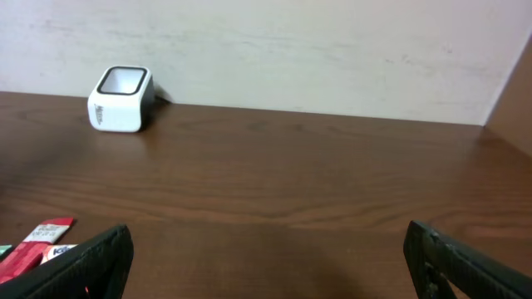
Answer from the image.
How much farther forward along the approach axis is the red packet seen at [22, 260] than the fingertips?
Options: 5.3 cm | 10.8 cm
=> 10.8 cm
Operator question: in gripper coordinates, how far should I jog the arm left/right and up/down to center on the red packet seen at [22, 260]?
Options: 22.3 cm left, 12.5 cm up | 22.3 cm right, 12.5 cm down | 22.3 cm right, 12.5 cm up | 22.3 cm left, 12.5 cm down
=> 22.3 cm left, 12.5 cm down
